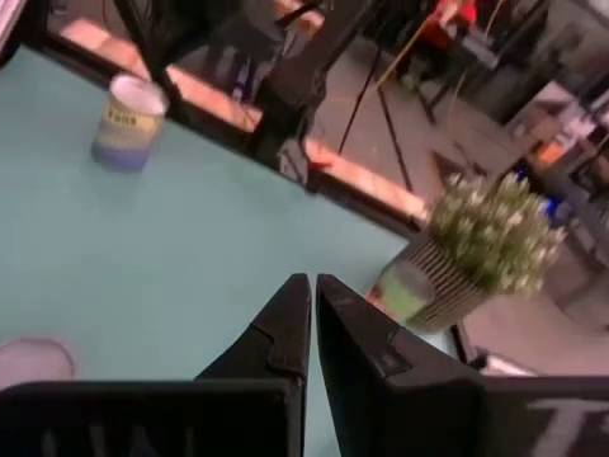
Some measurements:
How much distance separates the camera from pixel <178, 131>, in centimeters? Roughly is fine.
Close to 62 centimeters.

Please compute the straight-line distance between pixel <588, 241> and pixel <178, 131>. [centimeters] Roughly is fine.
Roughly 343 centimeters in a straight line.

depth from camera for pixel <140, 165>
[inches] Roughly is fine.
Approximately 20 inches.

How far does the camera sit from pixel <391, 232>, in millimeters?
It's 760 millimeters away.

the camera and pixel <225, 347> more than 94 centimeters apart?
no

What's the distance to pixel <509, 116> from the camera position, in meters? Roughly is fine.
4.65 meters, roughly.

